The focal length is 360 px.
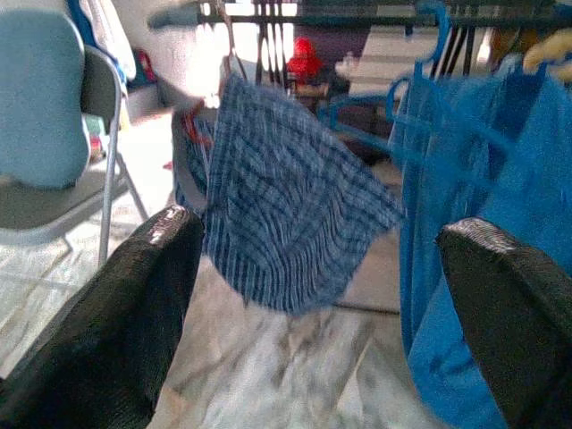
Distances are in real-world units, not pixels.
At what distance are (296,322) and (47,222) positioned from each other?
675mm

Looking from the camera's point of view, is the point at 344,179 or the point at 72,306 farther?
the point at 344,179

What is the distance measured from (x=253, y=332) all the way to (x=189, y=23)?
0.821m

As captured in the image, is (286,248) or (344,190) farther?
(286,248)

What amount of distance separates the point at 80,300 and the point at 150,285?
12 millimetres

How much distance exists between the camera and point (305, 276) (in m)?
0.501

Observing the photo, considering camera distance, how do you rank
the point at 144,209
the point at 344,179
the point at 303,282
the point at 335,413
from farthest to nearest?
the point at 144,209
the point at 335,413
the point at 303,282
the point at 344,179

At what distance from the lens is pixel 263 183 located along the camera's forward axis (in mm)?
482

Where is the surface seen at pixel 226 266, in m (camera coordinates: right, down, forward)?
(-0.093, 0.084, 0.585)

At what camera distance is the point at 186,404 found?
0.848 metres

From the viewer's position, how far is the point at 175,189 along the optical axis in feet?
2.038

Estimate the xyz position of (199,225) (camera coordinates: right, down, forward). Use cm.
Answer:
(-2.2, 0.3, 9.5)

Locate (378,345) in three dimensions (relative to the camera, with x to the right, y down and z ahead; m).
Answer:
(0.260, 0.359, 0.994)

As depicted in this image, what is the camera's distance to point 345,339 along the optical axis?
1.004m

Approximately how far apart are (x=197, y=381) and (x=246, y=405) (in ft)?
0.457

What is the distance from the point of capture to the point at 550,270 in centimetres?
6.9

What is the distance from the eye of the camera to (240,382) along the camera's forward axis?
88.9 centimetres

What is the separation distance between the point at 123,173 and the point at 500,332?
1010mm

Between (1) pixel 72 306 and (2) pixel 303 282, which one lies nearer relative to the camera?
(1) pixel 72 306

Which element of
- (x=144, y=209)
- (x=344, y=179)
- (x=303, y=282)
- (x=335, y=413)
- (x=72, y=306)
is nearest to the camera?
(x=72, y=306)

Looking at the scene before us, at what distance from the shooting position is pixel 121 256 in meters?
0.071

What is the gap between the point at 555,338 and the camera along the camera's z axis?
0.200ft
